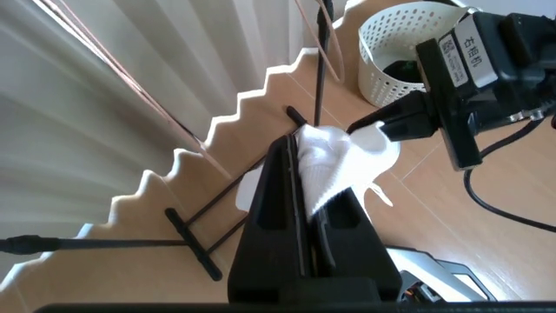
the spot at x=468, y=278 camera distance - 0.9 meters
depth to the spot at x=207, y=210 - 1.3 meters
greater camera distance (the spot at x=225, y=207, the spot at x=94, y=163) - The spot at x=225, y=207
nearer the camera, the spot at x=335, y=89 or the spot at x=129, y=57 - The spot at x=129, y=57
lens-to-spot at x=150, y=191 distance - 1.4 meters
